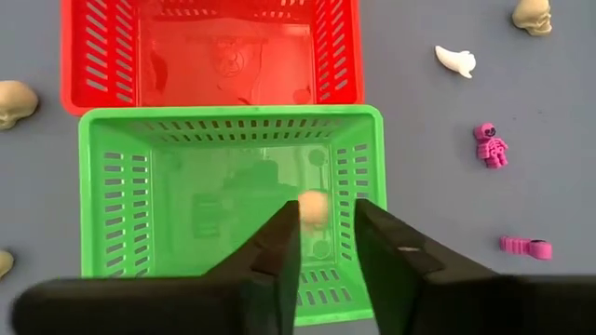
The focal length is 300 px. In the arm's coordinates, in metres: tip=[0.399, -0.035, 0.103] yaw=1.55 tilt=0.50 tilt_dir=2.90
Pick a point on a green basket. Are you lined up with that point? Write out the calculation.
Green basket: at (113, 186)
Where the gripper would land: (293, 212)
Gap right in the image ≈ -0.100 m
Gap up in the image ≈ 0.015 m
Image right, in the arm's axes = (cos(yaw), sin(yaw)) = (cos(1.55), sin(1.55)) = (0.021, 1.000)
Image up, in the arm's axes = (-sin(yaw), cos(yaw)) = (-1.000, 0.021)
Move = gap right * image right + gap up * image up = -0.100 * (0.021, 1.000) + 0.015 * (-1.000, 0.021) = (-0.017, -0.100) m
New position = tip + move = (0.399, -0.035) + (-0.017, -0.100) = (0.382, -0.135) m
Distance to move = sqrt((-0.017)^2 + (-0.100)^2) = 0.101 m
Lined up (within 0.02 m)? 0.101 >= 0.02, so no
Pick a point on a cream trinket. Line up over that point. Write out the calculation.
Cream trinket: at (313, 208)
Where the gripper would land: (293, 212)
Gap right in the image ≈ 0.013 m
Gap up in the image ≈ 0.003 m
Image right, in the arm's axes = (cos(yaw), sin(yaw)) = (cos(1.55), sin(1.55)) = (0.021, 1.000)
Image up, in the arm's axes = (-sin(yaw), cos(yaw)) = (-1.000, 0.021)
Move = gap right * image right + gap up * image up = 0.013 * (0.021, 1.000) + 0.003 * (-1.000, 0.021) = (-0.003, 0.013) m
New position = tip + move = (0.399, -0.035) + (-0.003, 0.013) = (0.396, -0.022) m
Distance to move = sqrt((-0.003)^2 + 0.013^2) = 0.013 m
Lined up before the move (within 0.02 m)? 0.013 < 0.02, so yes
